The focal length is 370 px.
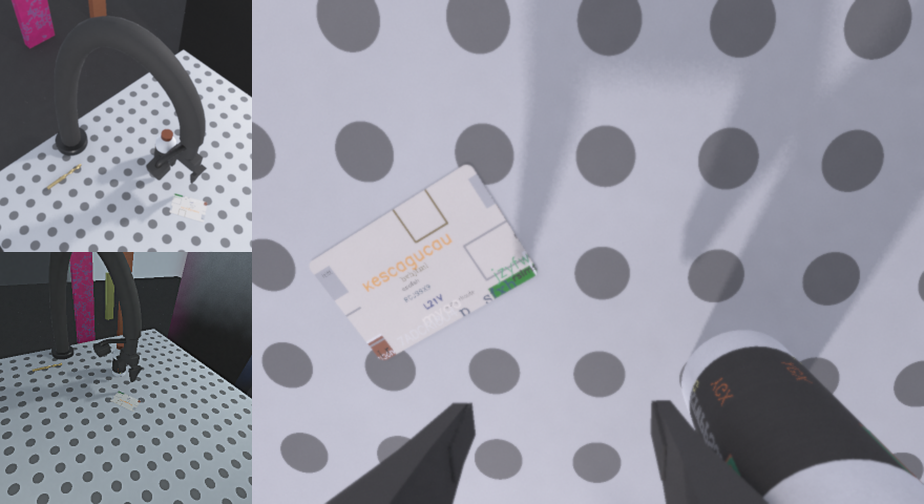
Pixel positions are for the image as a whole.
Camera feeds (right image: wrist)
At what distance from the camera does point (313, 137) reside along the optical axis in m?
0.149

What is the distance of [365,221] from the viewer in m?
0.157

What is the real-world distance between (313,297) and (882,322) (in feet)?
0.824

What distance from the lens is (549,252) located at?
15.8 centimetres

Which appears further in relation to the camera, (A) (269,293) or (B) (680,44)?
(A) (269,293)

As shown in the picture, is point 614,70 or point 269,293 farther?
point 269,293

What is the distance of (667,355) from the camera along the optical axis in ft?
0.553

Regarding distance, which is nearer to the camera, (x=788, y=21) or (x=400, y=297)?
(x=788, y=21)

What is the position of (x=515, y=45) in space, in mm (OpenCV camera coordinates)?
(-27, -77, 140)

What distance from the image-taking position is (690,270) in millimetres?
159

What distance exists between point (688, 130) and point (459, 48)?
93 millimetres

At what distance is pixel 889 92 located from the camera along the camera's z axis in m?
0.140

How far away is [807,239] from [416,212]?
0.163 metres

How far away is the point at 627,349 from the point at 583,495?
0.084 m

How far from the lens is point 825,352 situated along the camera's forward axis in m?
0.166

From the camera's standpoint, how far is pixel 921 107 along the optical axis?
0.464ft

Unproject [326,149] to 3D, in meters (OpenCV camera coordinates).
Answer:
(-0.106, -0.041, 0.150)

